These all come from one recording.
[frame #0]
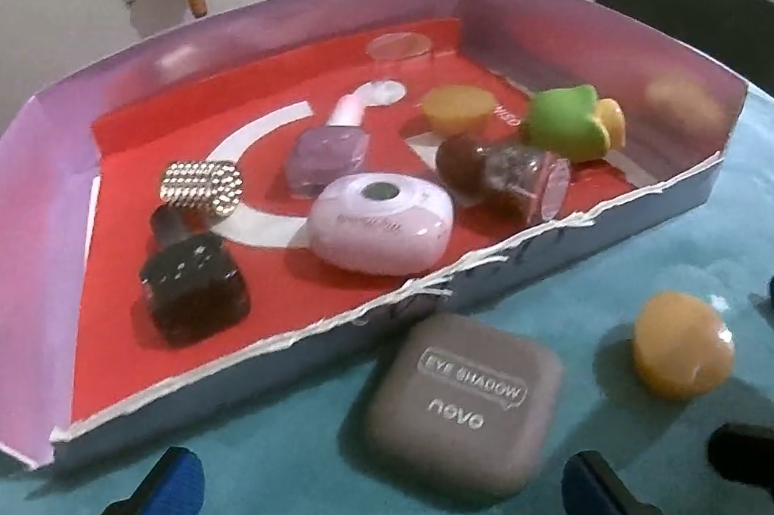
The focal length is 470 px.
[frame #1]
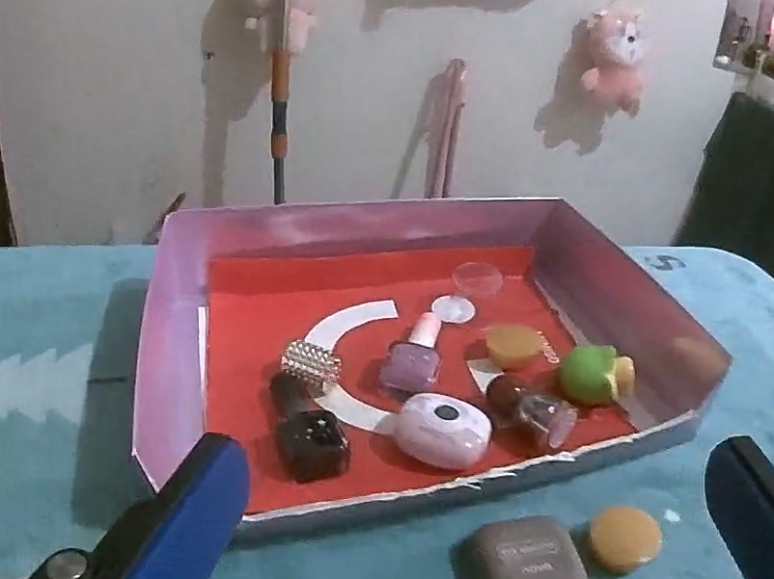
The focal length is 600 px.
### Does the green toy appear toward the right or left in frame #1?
Right

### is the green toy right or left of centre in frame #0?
Right

